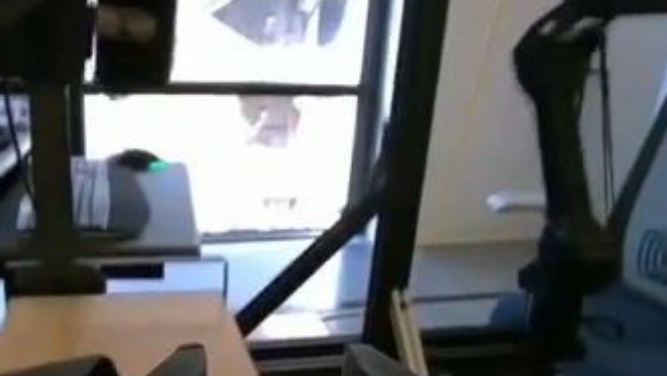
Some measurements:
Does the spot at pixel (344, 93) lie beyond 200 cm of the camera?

yes

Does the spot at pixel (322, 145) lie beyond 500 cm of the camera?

no

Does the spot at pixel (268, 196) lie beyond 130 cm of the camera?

yes

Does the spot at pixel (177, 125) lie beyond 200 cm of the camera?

yes

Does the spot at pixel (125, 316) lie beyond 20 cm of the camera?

yes

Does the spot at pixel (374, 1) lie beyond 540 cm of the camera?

no

